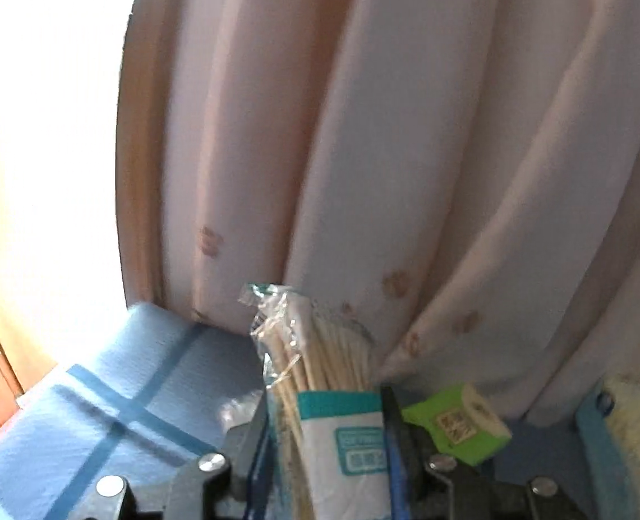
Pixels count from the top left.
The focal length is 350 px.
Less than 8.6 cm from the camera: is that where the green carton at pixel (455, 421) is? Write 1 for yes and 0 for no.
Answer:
0
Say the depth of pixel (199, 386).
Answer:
around 20.5 cm
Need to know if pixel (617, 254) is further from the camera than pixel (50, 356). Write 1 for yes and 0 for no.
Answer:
0
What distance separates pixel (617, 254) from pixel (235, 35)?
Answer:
around 22.0 cm
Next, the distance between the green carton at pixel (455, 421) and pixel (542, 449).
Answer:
around 9.7 cm
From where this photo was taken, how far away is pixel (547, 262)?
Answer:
around 14.1 cm
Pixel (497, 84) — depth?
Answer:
around 12.7 cm
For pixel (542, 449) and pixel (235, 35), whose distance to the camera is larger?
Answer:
pixel (542, 449)
